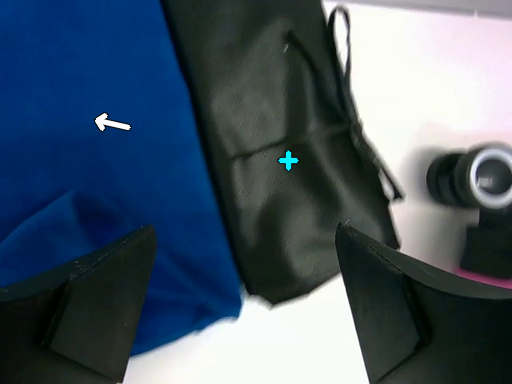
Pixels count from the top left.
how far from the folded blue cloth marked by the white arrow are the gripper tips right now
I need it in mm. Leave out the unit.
127
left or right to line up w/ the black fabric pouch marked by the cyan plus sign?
right
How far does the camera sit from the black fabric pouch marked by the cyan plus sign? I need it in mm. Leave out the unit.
223
